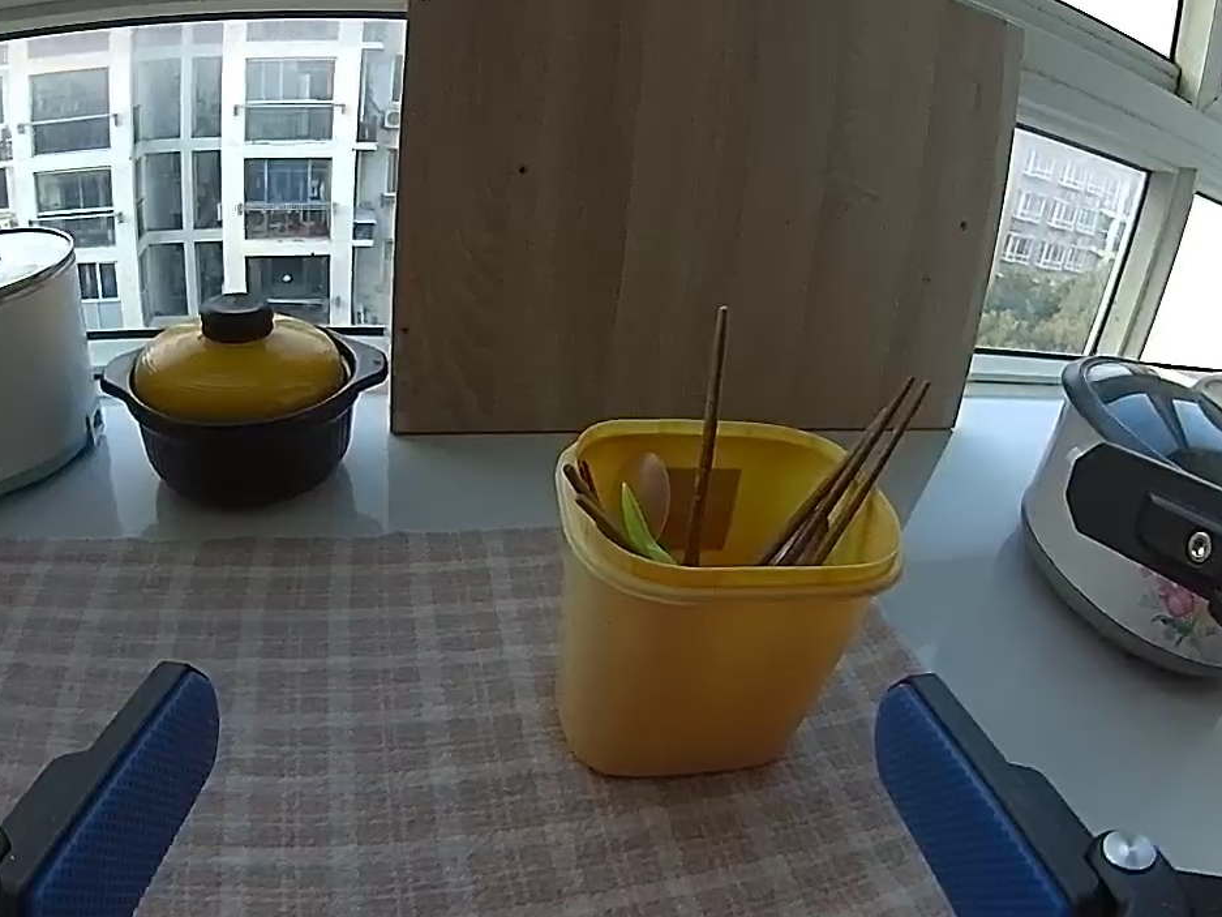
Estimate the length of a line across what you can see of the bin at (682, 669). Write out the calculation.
True size ≈ 17.1 cm
Edge pixels: (727, 421), (727, 770)
Size in pixels = 770 - 421 = 349 px
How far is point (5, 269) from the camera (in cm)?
45.8
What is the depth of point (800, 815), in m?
0.349
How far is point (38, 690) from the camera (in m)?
0.352
